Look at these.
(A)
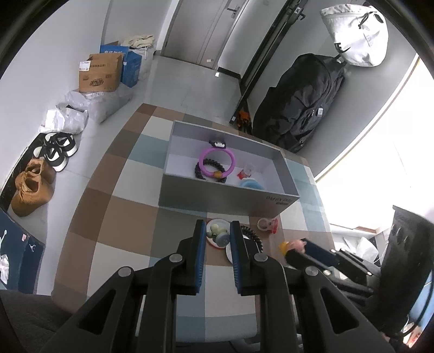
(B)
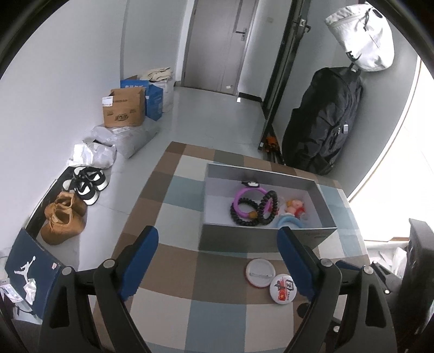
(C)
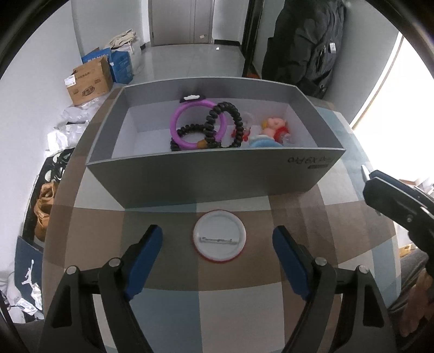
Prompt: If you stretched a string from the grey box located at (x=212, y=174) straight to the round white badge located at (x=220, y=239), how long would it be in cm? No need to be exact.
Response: 5 cm

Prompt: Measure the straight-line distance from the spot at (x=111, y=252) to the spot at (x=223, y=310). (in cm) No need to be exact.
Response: 10 cm

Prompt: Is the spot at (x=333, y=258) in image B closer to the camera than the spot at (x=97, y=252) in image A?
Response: no

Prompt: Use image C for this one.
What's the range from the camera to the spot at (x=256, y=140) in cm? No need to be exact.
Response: 16 cm

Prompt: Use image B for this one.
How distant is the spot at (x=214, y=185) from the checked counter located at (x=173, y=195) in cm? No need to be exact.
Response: 6 cm

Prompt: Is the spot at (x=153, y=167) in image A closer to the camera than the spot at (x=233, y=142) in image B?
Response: yes

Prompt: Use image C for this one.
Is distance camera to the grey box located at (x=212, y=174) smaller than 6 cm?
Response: no

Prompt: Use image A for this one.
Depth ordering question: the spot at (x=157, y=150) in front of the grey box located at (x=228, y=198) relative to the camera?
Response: no

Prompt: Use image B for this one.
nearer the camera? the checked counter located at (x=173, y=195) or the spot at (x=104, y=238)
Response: the checked counter located at (x=173, y=195)

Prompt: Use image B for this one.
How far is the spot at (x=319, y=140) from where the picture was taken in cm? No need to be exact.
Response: 46 cm

